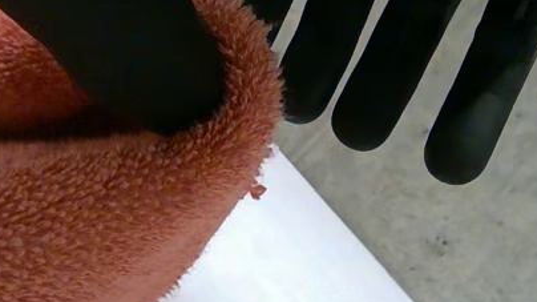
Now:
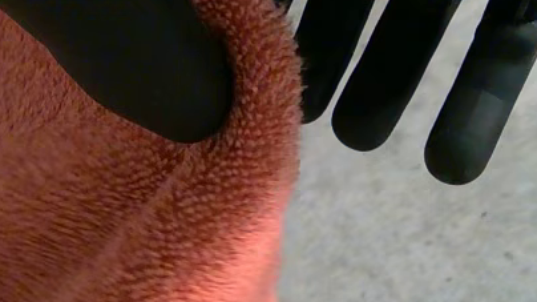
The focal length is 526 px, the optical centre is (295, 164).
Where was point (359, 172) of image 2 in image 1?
out of view
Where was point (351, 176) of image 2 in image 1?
out of view
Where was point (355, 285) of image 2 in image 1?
out of view
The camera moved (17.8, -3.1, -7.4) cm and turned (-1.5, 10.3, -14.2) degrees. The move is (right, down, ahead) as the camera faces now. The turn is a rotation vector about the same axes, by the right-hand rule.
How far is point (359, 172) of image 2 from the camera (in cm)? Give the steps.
In image 1: out of view, so can't triangulate
Depth: about 68.0 cm
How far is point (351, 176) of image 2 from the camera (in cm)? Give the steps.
In image 1: out of view, so can't triangulate
Depth: about 68.3 cm
